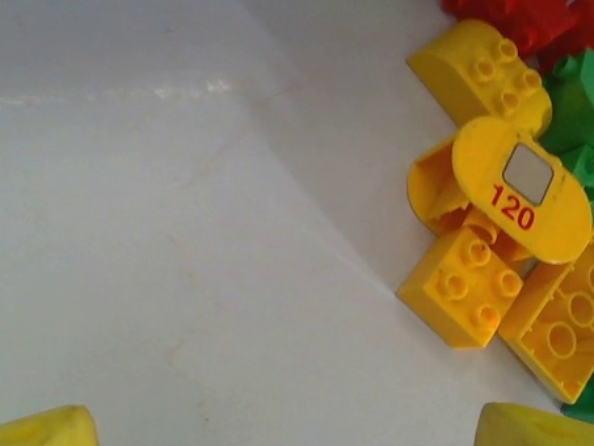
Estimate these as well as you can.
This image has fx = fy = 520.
1. In image pixel coordinates, with x growing rightward, does the yellow lego at column 470, row 68 have a larger x value than the small green brick at column 593, row 92? Format: JSON
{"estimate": "no"}
2. Which side edge of the image does the small green brick at column 593, row 92 fail to be nearer to than the yellow lego at column 470, row 68, left or right? Format: JSON
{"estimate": "left"}
